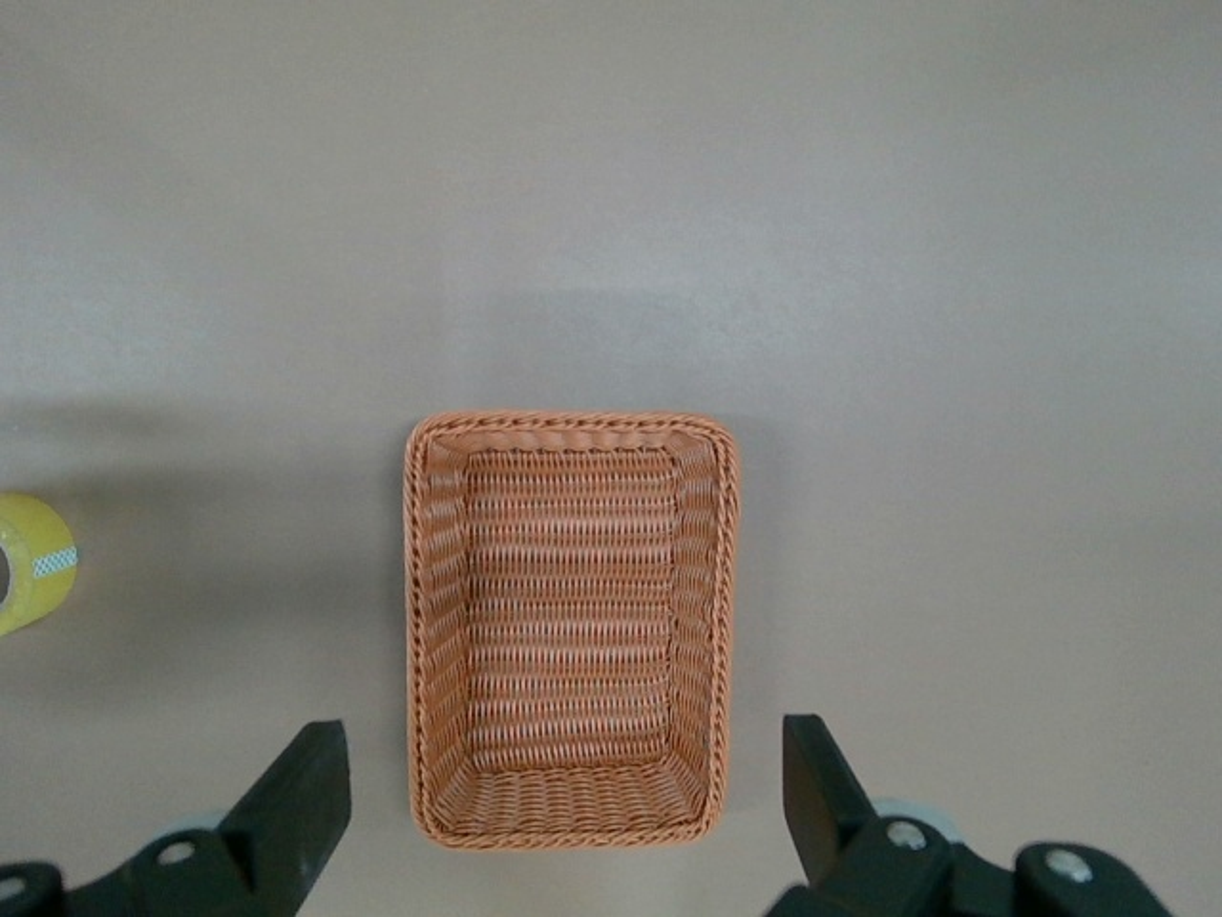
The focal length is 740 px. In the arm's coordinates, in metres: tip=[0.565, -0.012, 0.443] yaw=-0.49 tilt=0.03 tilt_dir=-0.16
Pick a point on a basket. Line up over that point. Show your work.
Basket: at (569, 535)
Spot straight below the gripper: (580, 480)
Gap right in the image ≈ -0.009 m
Gap up in the image ≈ -0.045 m
Image right, in the arm's axes = (cos(yaw), sin(yaw)) = (cos(-0.49), sin(-0.49)) = (0.882, -0.471)
Image up, in the arm's axes = (-sin(yaw), cos(yaw)) = (0.471, 0.882)
Move = gap right · image right + gap up · image up = -0.009 · (0.882, -0.471) + (-0.045) · (0.471, 0.882) = (-0.029, -0.035) m
Goal = tip + move = (0.565, -0.012) + (-0.029, -0.035) = (0.536, -0.047) m
Length of the move = √((-0.029)² + (-0.035)²) = 0.045 m
Lined up before moving (within 0.02 m)? 0.045 ≥ 0.02, so no
